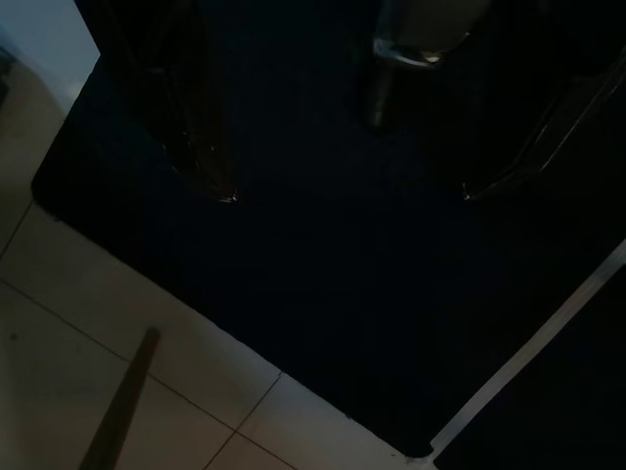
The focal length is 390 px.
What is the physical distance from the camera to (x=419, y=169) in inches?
26.68

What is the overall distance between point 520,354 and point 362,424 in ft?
1.14

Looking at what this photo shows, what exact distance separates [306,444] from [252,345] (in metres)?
0.25

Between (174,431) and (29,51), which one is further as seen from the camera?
(174,431)

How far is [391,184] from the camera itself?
68.6 centimetres

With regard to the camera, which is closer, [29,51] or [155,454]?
[29,51]

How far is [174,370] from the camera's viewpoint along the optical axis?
2.596 feet

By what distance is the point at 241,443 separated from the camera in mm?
829

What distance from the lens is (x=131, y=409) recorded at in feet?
1.95

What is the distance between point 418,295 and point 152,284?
20.20 inches

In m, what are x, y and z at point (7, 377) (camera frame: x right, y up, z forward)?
(-0.657, -0.285, 0.819)

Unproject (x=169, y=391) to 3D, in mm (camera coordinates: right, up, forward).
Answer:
(-303, -307, 804)

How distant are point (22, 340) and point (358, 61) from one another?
0.86 m

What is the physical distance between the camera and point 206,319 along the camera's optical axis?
763 mm

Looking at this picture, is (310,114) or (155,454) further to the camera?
(155,454)

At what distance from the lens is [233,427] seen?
0.82 m

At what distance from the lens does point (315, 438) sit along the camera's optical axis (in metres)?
0.82

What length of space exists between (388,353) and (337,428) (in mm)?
200

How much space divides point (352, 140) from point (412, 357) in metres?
0.43

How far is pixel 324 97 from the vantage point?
0.65 metres

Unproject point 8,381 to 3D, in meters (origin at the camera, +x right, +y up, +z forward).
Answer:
(-0.657, -0.294, 0.821)
